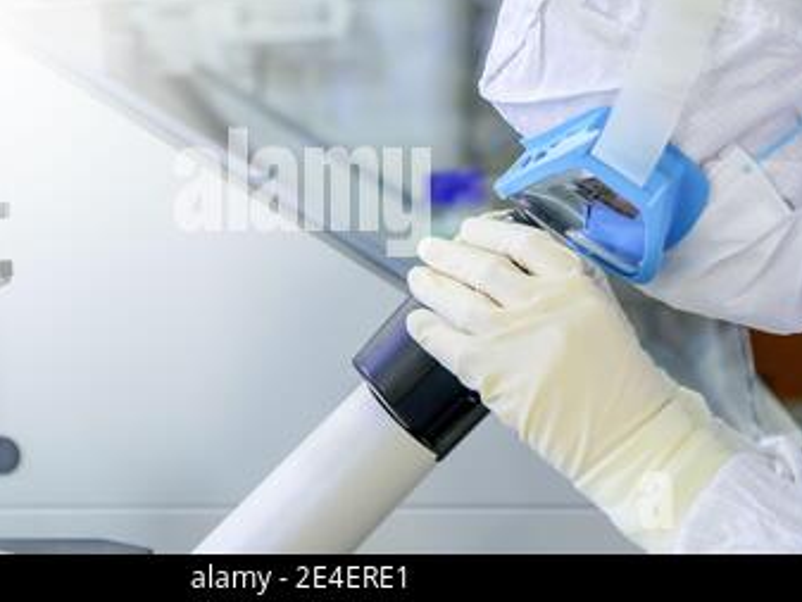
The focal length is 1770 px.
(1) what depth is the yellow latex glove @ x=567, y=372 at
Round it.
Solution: 81 cm.
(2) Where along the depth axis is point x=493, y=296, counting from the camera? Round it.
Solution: 83 cm.
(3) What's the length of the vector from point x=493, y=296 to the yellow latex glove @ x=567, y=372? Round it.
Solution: 5 cm.
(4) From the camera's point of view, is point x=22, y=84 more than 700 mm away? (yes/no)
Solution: Yes.
